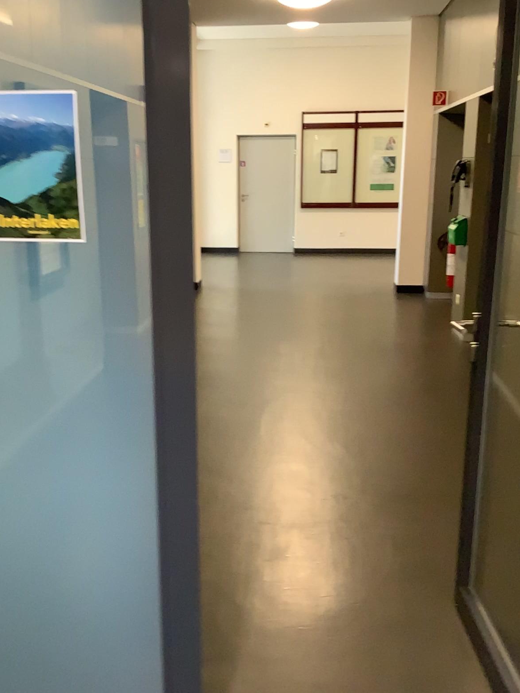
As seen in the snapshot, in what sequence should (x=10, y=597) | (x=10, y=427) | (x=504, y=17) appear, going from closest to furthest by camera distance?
(x=10, y=427)
(x=10, y=597)
(x=504, y=17)

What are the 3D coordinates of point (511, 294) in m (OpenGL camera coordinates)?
(0.81, 0.17, -2.31)

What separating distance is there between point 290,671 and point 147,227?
1.57 meters

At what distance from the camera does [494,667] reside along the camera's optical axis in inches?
89.1

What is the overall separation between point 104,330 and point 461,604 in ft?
5.80

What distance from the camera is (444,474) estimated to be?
12.1 feet

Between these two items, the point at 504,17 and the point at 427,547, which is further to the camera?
the point at 427,547

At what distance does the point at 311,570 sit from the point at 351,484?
0.81 metres

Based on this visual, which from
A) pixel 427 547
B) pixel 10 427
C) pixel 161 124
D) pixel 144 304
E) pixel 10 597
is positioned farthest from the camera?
pixel 427 547

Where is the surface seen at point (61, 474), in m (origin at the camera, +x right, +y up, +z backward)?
(-0.45, -0.29, -1.60)

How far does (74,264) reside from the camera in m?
1.46

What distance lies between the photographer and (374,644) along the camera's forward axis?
7.85 feet

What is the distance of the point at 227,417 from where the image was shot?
14.4ft

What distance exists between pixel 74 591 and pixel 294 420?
2.78m

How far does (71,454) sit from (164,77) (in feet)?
2.72

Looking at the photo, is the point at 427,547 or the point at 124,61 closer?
the point at 124,61

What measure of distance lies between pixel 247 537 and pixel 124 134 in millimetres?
2098

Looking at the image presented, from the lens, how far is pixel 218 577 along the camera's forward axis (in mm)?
2771

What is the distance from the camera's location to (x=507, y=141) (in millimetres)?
2137

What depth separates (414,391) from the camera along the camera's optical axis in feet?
16.2

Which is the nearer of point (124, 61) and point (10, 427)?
point (124, 61)

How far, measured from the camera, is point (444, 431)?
14.0 feet

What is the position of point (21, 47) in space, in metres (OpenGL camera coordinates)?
(-0.47, 0.59, -1.37)
